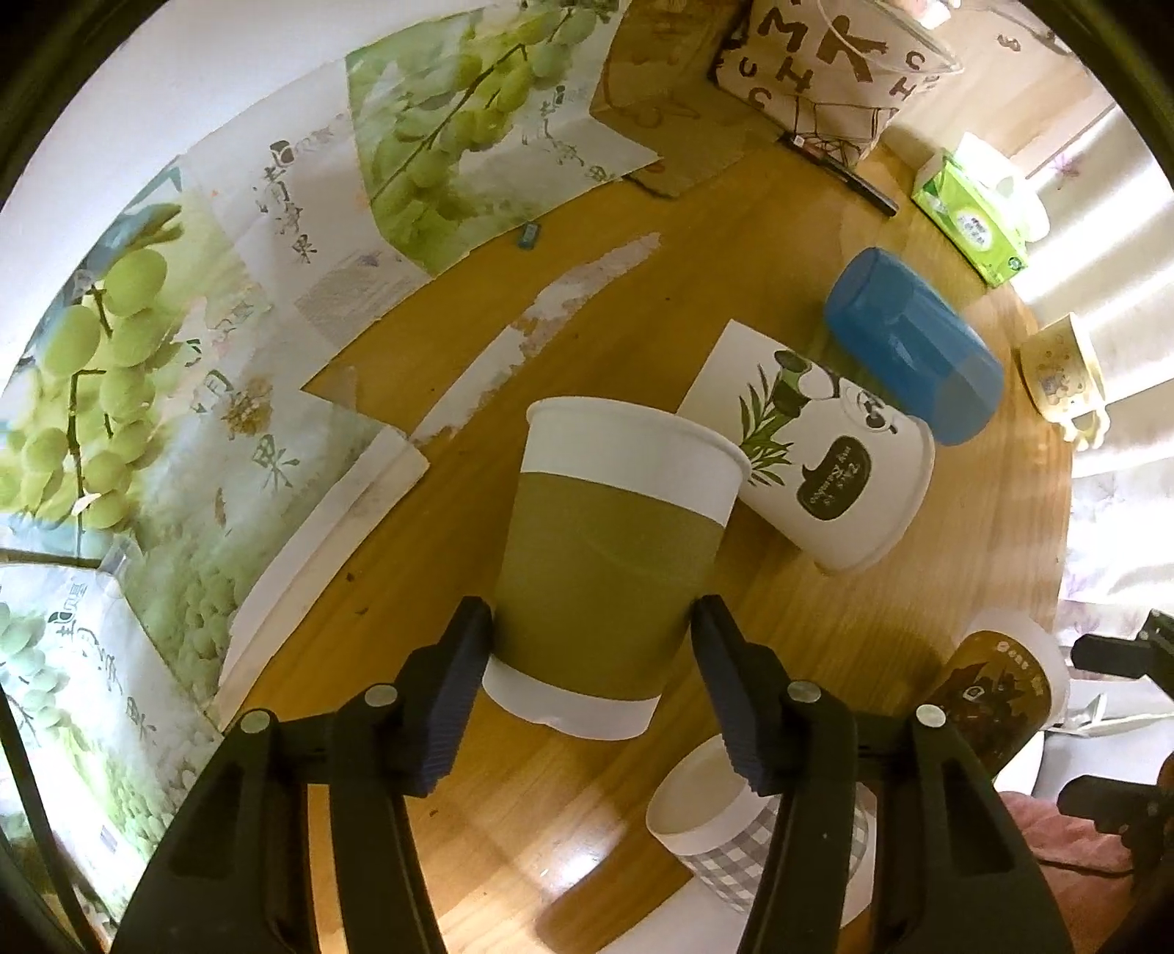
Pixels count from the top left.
Question: What's the z-distance of the olive-sleeved paper cup at x=613, y=558 from the camera?
A: 0.101 m B: 0.049 m
Answer: A: 0.101 m

Question: How wide must the gripper open to fit around the olive-sleeved paper cup at x=613, y=558?
A: 0.052 m B: 0.213 m C: 0.105 m
Answer: A: 0.052 m

Question: Which is the far one, the panda-print paper cup at x=822, y=456 or the blue plastic cup at x=910, y=353?
A: the blue plastic cup B: the panda-print paper cup
Answer: A: the blue plastic cup

